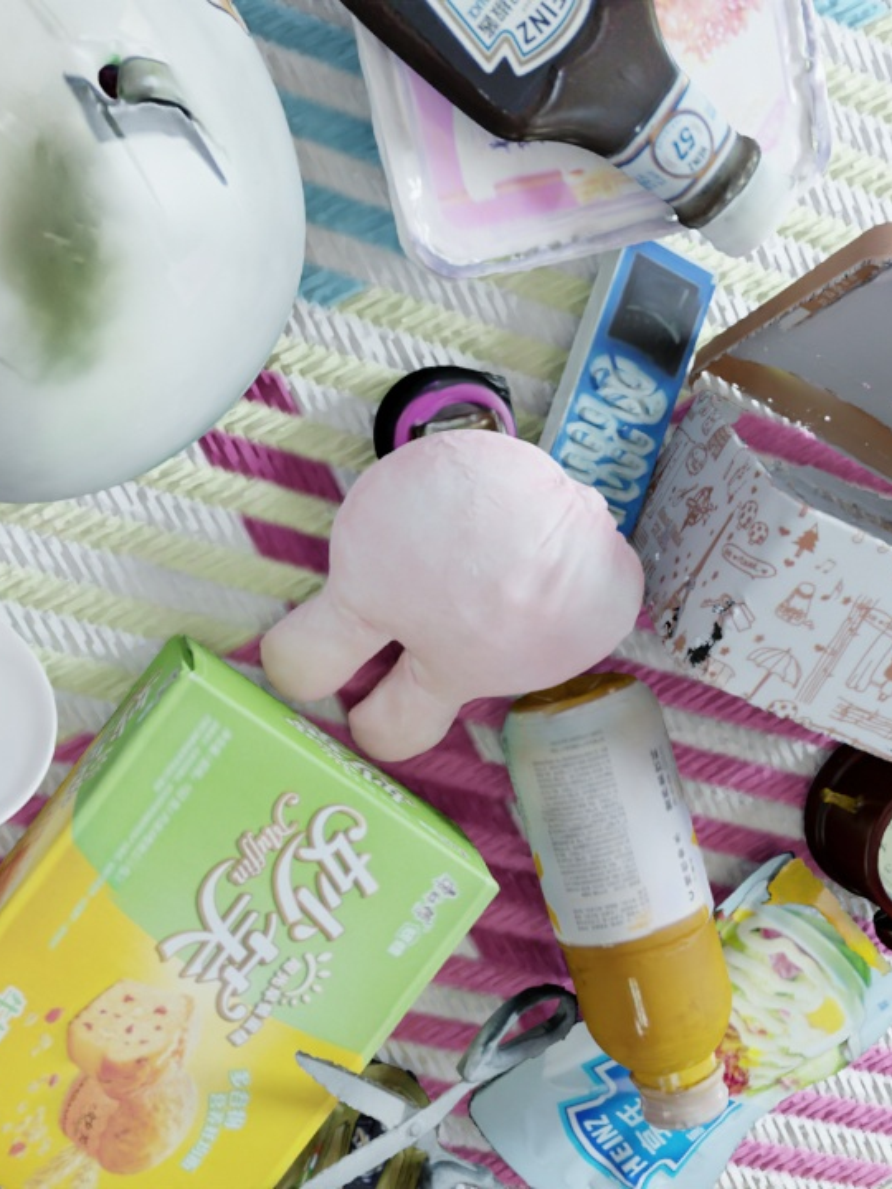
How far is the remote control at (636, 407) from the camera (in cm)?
61.2
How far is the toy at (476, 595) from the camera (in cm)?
58.9
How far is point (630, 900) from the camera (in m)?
0.599
